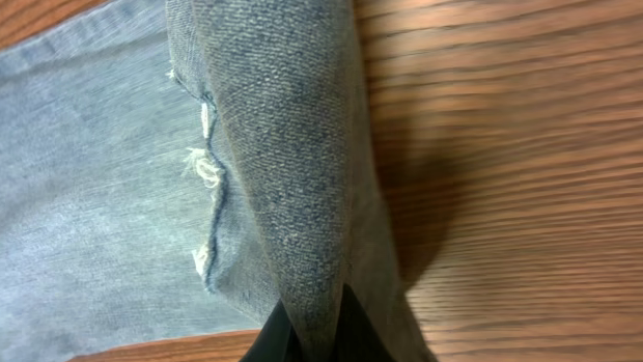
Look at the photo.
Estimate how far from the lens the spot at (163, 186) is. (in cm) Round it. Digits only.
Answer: 20
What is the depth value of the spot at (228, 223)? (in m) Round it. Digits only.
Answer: 0.19
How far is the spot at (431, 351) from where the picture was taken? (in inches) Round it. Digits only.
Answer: 7
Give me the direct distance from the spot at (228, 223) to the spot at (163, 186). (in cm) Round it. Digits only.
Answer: 5
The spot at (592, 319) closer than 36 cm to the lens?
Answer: Yes.
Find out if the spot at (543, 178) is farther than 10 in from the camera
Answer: No.
